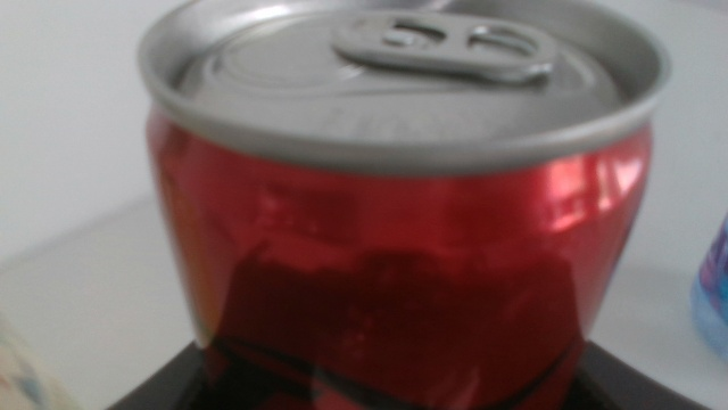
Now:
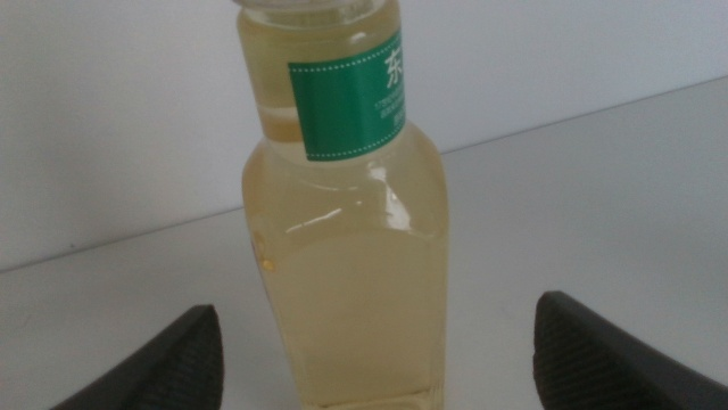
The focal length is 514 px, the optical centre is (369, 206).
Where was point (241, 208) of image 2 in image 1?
out of view
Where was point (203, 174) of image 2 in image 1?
out of view
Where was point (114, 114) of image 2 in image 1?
out of view
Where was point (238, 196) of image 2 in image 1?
out of view
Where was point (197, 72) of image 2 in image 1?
out of view
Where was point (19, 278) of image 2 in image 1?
out of view
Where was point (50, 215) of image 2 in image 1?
out of view
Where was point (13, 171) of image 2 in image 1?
out of view
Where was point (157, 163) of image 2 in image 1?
out of view
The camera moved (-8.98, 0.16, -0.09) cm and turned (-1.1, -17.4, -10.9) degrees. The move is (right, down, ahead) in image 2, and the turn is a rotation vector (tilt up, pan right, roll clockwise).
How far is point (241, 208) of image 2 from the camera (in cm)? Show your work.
Same point in image 1: out of view, so can't triangulate
Depth by eye ≈ 36.2 cm
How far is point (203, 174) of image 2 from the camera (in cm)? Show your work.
Same point in image 1: out of view, so can't triangulate
Depth by eye ≈ 34.3 cm
